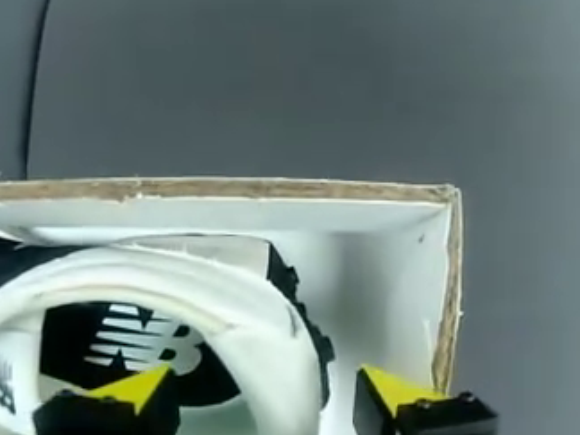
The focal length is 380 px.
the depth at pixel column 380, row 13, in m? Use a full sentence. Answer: Pixel column 380, row 13 lies at roughly 0.205 m from the camera.
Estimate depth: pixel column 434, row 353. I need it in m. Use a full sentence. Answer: Pixel column 434, row 353 sits 0.102 m from the camera.
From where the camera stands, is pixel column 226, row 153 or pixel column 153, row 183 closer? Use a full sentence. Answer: Comparing how far pixel column 226, row 153 and pixel column 153, row 183 are from the camera, the nearer is pixel column 153, row 183.
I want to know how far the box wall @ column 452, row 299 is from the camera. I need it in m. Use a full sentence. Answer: The camera is separated from the box wall @ column 452, row 299 by 0.100 m.
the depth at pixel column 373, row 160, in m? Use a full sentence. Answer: From where the picture was taken, pixel column 373, row 160 is about 0.204 m away.
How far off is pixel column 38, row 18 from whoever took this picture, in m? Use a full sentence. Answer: Pixel column 38, row 18 lies at roughly 0.174 m from the camera.
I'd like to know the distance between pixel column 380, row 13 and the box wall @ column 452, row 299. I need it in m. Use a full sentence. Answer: In the real scene, pixel column 380, row 13 and the box wall @ column 452, row 299 are separated by 0.183 m, point to point.
